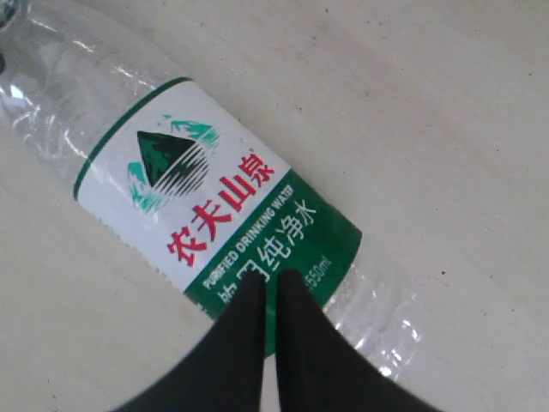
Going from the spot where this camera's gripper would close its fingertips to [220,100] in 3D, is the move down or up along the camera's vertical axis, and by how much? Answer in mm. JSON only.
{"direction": "up", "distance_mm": 74}

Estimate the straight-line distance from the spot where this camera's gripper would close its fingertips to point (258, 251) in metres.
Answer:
0.04

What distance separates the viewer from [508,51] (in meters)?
0.19

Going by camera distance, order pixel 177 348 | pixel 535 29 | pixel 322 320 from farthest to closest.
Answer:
pixel 177 348 → pixel 535 29 → pixel 322 320

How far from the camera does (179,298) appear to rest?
210mm

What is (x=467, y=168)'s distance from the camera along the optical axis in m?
0.19

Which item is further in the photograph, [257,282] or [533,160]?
[533,160]

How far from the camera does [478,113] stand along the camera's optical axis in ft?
0.62

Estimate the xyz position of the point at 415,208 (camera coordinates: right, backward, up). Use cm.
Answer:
(6.5, -19.5, -0.9)

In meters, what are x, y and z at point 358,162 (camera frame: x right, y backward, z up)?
(0.040, -0.196, 0.012)

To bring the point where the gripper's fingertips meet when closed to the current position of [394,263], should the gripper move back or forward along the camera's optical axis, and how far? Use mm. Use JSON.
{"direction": "forward", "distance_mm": 77}

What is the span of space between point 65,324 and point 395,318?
163 mm

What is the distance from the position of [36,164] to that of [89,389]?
11.7cm

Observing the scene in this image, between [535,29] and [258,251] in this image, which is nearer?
[258,251]

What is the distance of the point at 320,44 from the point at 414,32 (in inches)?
1.65

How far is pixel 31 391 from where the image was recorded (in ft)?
0.72

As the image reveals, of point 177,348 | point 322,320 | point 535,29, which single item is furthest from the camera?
point 177,348

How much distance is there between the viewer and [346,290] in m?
0.20

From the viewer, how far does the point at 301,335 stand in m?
0.08

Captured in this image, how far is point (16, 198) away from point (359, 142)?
172mm

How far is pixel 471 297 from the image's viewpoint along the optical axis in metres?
0.19

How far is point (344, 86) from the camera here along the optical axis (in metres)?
0.20

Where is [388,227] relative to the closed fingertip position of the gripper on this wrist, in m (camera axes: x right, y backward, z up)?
(0.054, -0.076, 0.014)

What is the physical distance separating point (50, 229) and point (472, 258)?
20.3cm

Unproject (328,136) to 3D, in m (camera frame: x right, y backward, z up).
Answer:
(0.026, -0.197, 0.024)

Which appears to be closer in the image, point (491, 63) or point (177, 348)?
point (491, 63)

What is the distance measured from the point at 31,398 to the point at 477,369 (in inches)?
8.73
